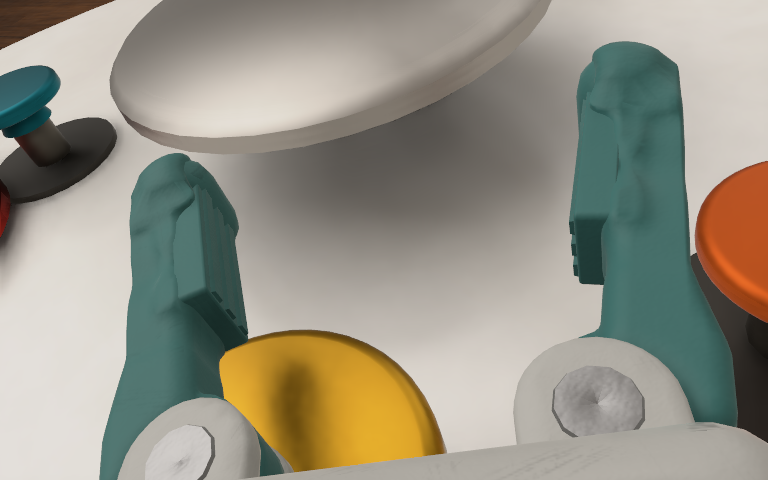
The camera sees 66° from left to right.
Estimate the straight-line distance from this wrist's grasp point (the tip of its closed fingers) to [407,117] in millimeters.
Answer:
265

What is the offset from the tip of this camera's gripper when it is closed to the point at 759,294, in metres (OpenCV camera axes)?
(0.105, 0.035, 0.046)

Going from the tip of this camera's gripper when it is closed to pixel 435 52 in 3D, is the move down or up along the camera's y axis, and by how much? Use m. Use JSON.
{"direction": "up", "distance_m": 0.059}

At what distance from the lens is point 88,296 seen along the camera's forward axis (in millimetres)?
332

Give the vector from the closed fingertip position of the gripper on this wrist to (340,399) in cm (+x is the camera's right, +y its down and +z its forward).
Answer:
(-1.0, 5.3, 0.4)

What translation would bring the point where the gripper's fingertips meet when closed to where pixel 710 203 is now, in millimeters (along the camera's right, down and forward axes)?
(105, 8, 72)

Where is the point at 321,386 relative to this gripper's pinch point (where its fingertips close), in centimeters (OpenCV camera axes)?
(-1.5, 5.1, 0.7)

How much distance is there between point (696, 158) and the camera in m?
0.29

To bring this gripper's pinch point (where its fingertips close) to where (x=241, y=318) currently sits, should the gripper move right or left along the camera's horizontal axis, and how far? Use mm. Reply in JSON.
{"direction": "left", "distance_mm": 27}

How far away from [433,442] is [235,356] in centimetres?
5.3

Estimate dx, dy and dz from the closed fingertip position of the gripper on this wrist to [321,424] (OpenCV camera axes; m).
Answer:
(-0.014, 0.057, 0.001)

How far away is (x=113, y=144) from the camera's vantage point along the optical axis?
444 millimetres

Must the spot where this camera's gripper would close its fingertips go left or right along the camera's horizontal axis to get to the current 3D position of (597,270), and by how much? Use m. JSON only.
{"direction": "right", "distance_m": 0.031}

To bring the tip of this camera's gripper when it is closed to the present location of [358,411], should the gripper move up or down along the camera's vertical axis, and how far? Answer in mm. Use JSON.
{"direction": "down", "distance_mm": 55}

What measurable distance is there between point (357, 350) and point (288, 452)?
26mm

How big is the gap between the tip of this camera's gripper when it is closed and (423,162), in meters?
0.22

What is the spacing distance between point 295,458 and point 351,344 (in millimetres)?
28

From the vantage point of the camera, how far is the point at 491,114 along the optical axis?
36.0cm

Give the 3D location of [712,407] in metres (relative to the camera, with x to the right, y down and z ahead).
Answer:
(0.034, 0.017, 0.062)

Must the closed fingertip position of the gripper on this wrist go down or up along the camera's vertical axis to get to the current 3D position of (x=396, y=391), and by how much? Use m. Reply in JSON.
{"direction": "down", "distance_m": 0.051}
